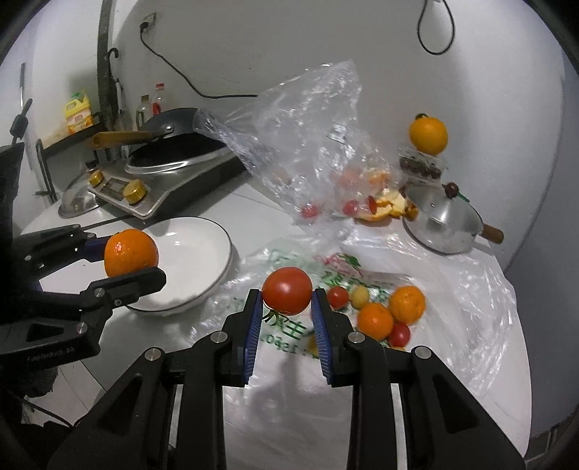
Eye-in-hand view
**What's the range from the camera to the spot at (x=307, y=268)?
(A) 266 mm
(B) 896 mm
(C) 488 mm**
A

**Under 90 mm from the camera, the spot at (x=386, y=344)?
(A) Yes
(B) No**
B

**Which one is closer to the lens, the spot at (x=369, y=88) or the spot at (x=440, y=351), in this image?
(A) the spot at (x=369, y=88)
(B) the spot at (x=440, y=351)**
B

**Which object lies further away from the lens, the spot at (x=251, y=284) or the spot at (x=229, y=107)?
(A) the spot at (x=251, y=284)
(B) the spot at (x=229, y=107)**
B

